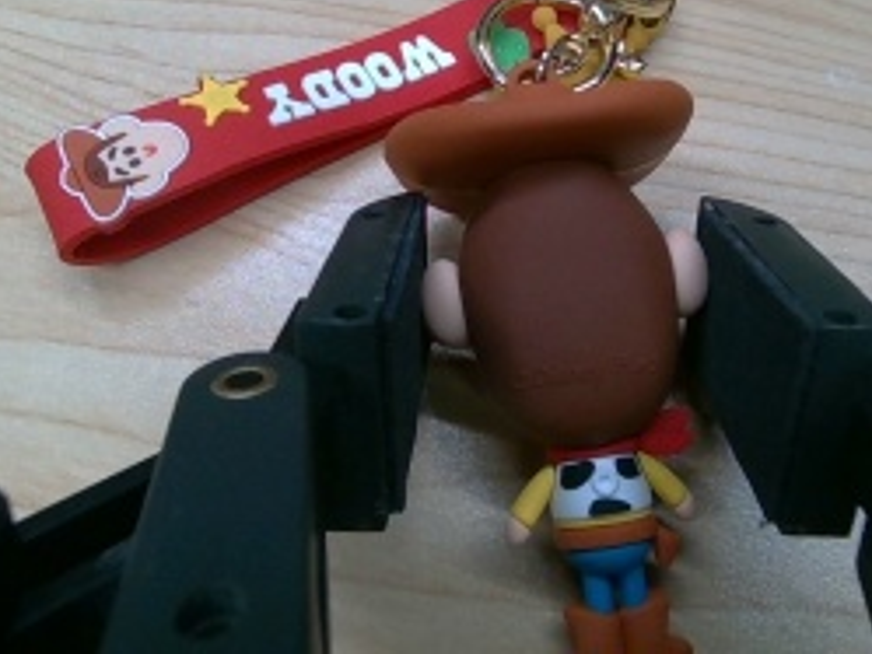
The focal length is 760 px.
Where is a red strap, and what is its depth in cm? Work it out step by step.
Position in the image: (138, 176)
Edge pixels: (47, 213), (468, 51)
Apparent size = sqrt((468 - 47)^2 + (213 - 51)^2) = 451 px
Actual size ≈ 7.0 cm
Distance from the camera = focal length * actual size / apparent size = 760 * 7.0 / 451 = 11.8 cm
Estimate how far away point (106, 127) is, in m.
0.111
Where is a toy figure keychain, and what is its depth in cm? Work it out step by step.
Position in the image: (565, 295)
Edge pixels: (426, 297), (705, 275)
Apparent size = sqrt((705 - 426)^2 + (297 - 275)^2) = 280 px
Actual size ≈ 3.2 cm
Distance from the camera = focal length * actual size / apparent size = 760 * 3.2 / 280 = 8.7 cm
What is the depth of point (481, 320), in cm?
8.2
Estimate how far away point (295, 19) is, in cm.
14.0
